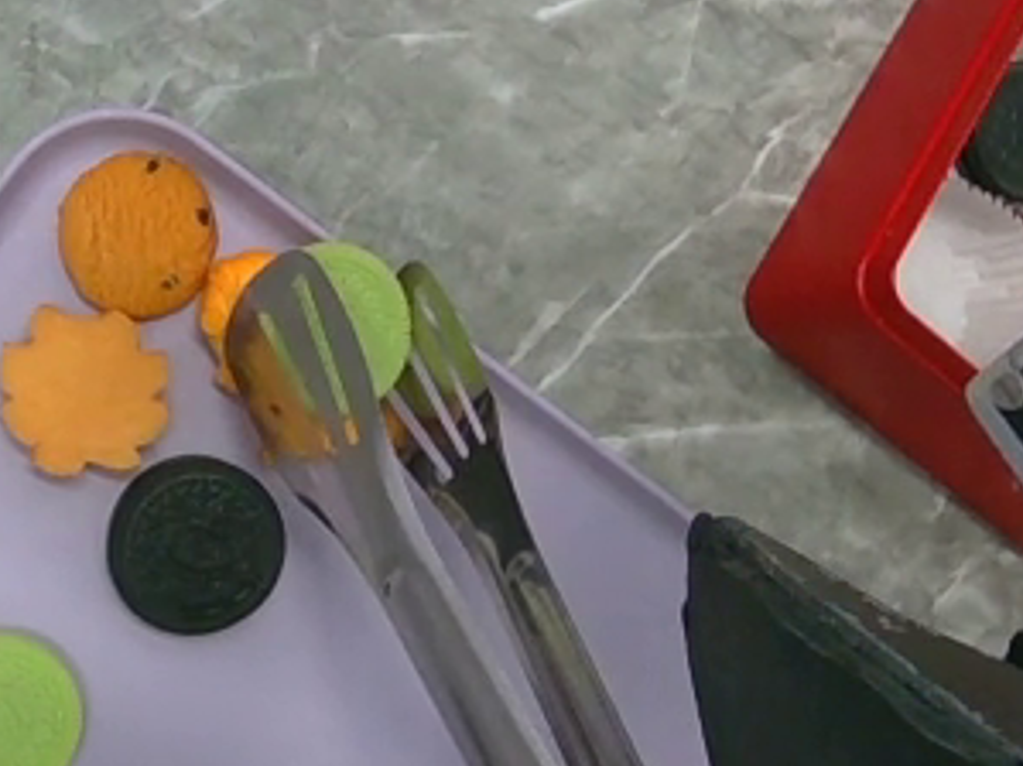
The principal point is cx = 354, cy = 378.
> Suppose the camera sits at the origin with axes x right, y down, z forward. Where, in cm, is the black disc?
(-4.0, 4.2, 34.2)
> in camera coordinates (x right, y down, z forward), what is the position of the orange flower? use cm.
(-6.9, 0.4, 33.6)
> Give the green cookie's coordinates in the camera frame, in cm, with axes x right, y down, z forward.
(0.2, -1.6, 33.2)
